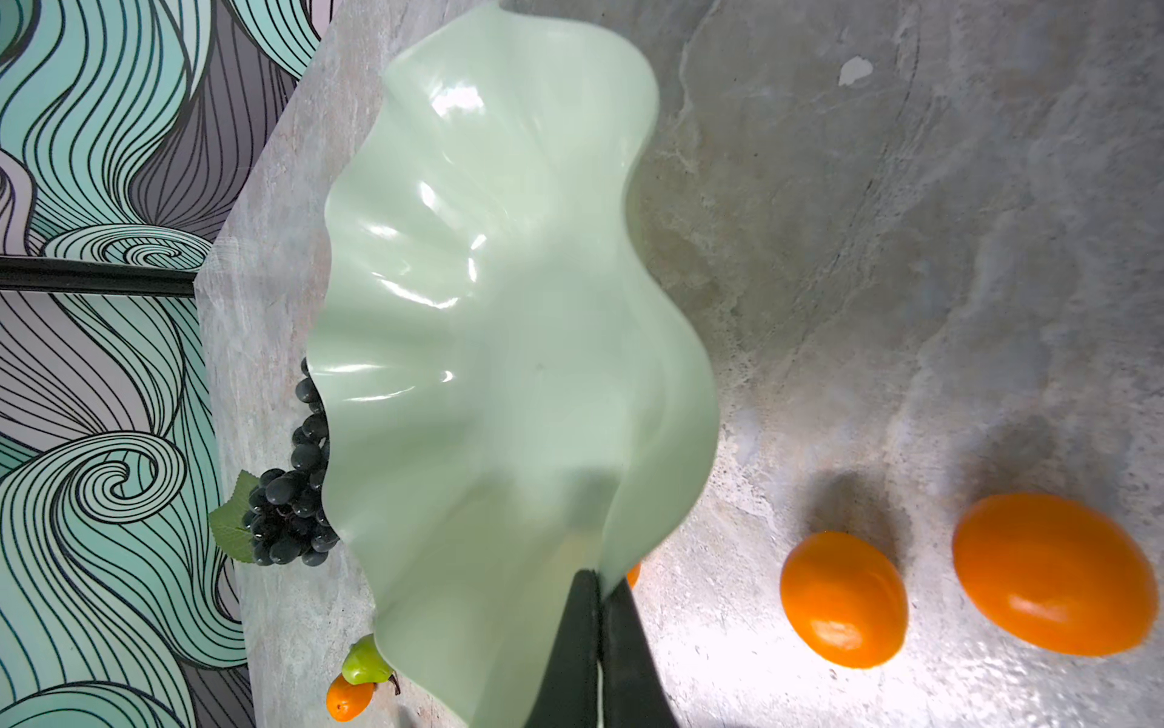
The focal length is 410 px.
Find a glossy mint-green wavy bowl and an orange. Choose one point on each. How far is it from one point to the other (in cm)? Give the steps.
Glossy mint-green wavy bowl: pixel (511, 370), depth ~ 20.5 cm
Orange: pixel (842, 589), depth ~ 11.1 cm
Offset in the image plane ~ 12.2 cm
Depth offset = 20.5 - 11.1 = 9.4 cm
Distance = sqrt(offset in the image plane**2 + depth offset**2) = sqrt(12.2**2 + 9.4**2) = 15.4 cm
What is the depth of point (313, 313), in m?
0.365
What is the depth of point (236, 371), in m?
0.507
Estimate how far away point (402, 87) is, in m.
0.164
